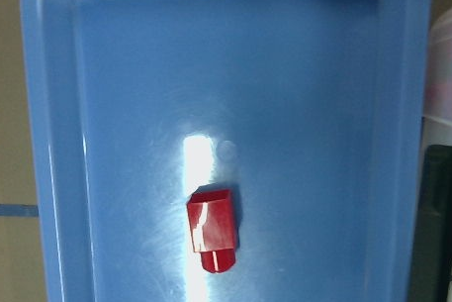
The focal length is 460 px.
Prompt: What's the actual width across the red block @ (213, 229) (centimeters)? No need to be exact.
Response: The real-world width of the red block @ (213, 229) is close to 3 centimeters.

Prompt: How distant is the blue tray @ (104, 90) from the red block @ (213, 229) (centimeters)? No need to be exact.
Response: The 3D distance between the red block @ (213, 229) and the blue tray @ (104, 90) comes to 13 centimeters.

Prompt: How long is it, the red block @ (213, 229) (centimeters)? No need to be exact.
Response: Lengthwise, the red block @ (213, 229) comes in at around 6 centimeters.

